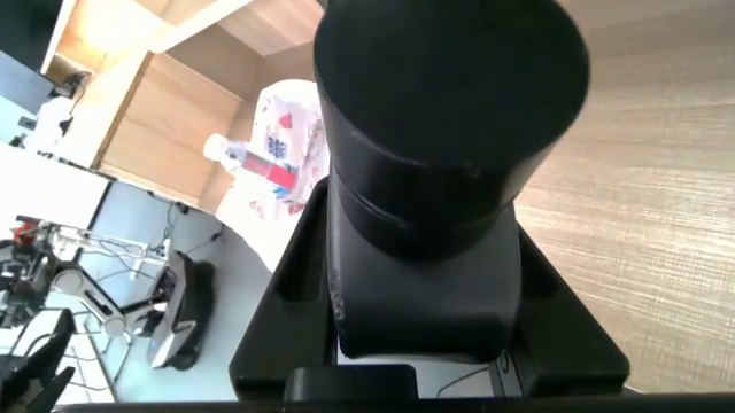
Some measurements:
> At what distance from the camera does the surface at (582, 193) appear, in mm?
378 mm
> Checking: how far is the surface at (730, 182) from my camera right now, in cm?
31 cm
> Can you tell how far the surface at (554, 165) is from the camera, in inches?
16 in
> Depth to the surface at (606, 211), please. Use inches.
14 in
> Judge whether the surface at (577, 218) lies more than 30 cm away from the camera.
yes
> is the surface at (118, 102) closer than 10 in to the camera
no
